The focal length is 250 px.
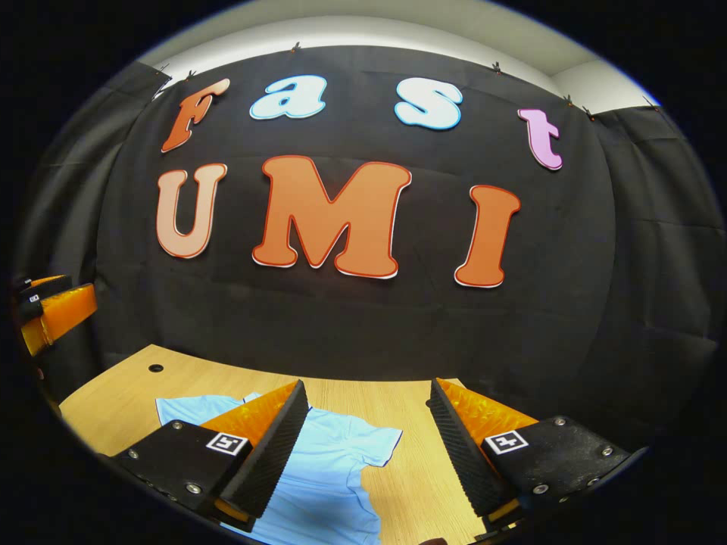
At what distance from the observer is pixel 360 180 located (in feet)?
1.640

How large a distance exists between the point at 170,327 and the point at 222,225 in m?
0.413

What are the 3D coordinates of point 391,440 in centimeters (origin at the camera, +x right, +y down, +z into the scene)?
(5.8, 38.7, 38.1)

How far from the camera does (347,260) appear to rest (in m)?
0.539

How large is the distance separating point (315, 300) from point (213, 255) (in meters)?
0.291

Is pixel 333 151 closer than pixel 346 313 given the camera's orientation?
Yes

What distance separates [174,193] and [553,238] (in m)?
1.097

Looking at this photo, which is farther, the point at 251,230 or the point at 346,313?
the point at 346,313

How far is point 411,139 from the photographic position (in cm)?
48.5

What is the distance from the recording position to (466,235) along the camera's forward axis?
54.5cm

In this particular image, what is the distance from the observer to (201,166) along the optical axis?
0.475m

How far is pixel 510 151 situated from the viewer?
493 mm

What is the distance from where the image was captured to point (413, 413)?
1.601 ft

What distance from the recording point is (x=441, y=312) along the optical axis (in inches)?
23.45

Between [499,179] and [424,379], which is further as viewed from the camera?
[424,379]

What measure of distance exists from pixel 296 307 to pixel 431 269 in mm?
340

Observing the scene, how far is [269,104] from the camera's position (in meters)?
0.448

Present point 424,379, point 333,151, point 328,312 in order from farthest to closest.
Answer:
point 424,379
point 328,312
point 333,151

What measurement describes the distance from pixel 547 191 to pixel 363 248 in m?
0.578

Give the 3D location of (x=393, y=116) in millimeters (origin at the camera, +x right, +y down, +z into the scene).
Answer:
(71, -428, 471)

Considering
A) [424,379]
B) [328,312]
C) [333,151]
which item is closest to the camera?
[333,151]

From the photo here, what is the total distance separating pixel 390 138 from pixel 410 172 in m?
0.108

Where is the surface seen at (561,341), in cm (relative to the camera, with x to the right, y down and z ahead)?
(70.0, 26.8, 61.1)
